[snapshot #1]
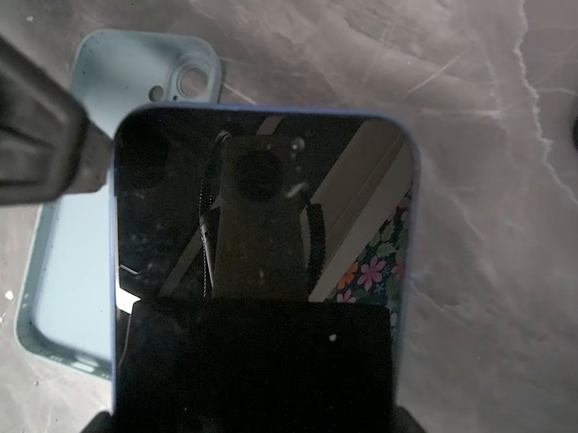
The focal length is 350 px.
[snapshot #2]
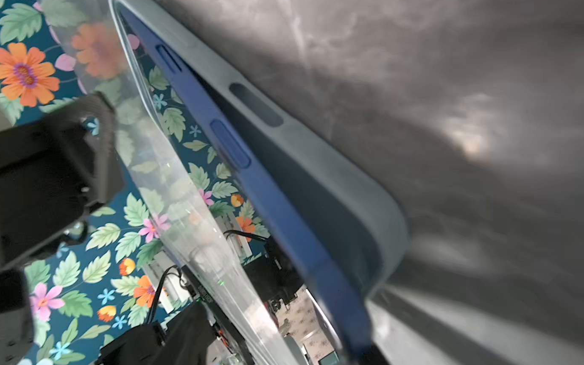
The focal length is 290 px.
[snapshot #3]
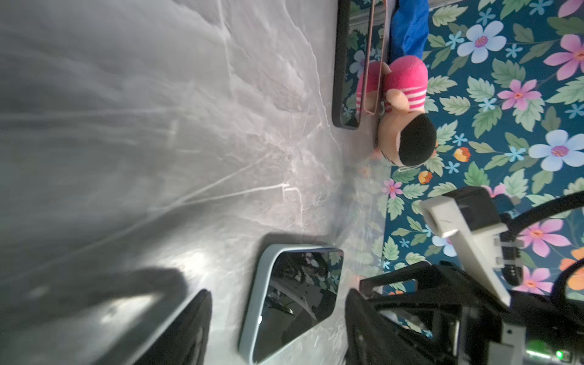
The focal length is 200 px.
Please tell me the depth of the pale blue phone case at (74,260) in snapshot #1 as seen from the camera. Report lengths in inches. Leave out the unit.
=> 6.3
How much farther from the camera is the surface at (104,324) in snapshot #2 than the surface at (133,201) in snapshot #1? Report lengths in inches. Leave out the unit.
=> 23.7
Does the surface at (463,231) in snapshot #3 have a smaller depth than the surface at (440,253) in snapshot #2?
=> No
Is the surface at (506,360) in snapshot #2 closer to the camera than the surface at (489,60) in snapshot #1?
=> Yes
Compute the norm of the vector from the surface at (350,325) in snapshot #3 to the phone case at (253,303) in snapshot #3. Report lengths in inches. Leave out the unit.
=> 2.7
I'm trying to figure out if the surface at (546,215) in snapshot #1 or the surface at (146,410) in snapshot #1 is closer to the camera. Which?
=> surface at (146,410) in snapshot #1
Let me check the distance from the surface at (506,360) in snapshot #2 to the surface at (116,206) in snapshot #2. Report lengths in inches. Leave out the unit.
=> 28.7
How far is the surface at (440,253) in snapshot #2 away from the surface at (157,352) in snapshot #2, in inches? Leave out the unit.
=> 2.9
